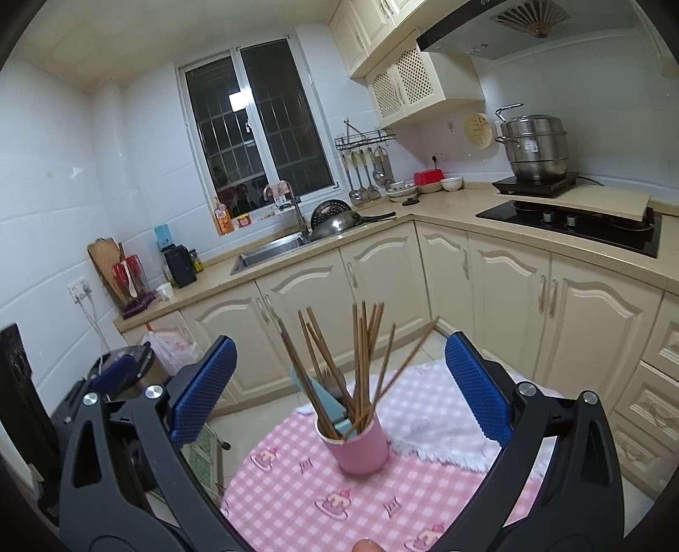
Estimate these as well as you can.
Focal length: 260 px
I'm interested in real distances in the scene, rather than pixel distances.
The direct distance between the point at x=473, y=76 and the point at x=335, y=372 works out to 154cm.
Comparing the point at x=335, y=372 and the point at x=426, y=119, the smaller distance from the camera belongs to the point at x=335, y=372.
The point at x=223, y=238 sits 163cm from the camera.
